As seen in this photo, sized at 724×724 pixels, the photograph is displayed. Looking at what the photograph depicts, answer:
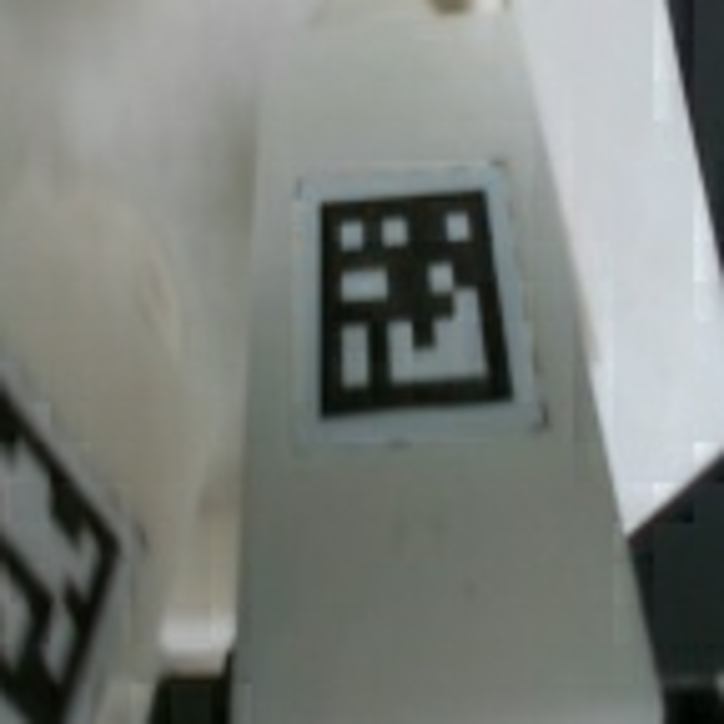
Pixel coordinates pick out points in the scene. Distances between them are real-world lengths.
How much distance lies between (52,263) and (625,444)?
0.092m

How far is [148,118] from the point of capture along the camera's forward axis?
0.450 feet

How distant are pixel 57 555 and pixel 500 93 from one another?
6.4 cm

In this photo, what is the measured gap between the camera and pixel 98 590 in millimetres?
104

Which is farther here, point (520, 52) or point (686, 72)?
point (686, 72)

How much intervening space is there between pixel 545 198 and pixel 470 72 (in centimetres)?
1.7

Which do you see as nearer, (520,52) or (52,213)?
(520,52)

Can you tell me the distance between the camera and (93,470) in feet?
0.358

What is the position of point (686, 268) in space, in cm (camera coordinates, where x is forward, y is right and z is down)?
(12.5, 5.1, -0.8)

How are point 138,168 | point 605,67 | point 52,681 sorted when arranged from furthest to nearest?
point 138,168
point 605,67
point 52,681

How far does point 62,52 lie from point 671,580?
136 millimetres

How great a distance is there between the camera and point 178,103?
0.448 feet

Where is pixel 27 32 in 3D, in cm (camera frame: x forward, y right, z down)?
(13.2, -5.5, -3.1)

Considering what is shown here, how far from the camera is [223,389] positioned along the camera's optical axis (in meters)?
0.149

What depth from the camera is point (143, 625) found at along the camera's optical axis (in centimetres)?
10.7

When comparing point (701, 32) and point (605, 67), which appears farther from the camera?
point (701, 32)

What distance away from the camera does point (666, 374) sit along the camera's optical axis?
0.129m

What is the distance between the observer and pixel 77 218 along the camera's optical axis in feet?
0.406

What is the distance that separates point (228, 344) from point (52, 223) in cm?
3.6

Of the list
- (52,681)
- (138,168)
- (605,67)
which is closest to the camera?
(52,681)

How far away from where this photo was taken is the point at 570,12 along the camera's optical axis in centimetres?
11.4

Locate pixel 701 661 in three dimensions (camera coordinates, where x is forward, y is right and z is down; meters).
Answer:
(0.178, 0.076, 0.038)
